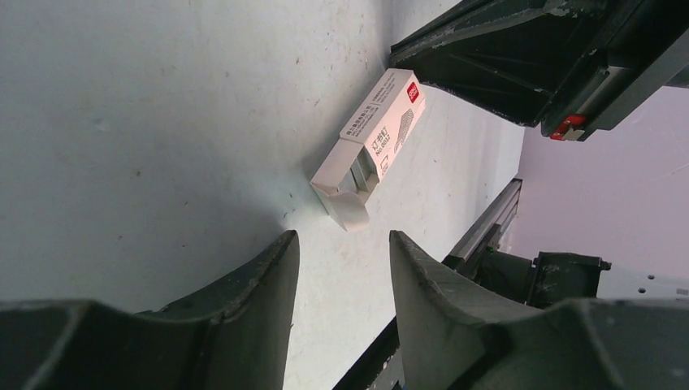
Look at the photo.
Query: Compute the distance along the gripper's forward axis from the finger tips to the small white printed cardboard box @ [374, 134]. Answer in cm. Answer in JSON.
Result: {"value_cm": 4}
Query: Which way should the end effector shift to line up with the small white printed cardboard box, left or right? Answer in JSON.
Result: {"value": "right"}
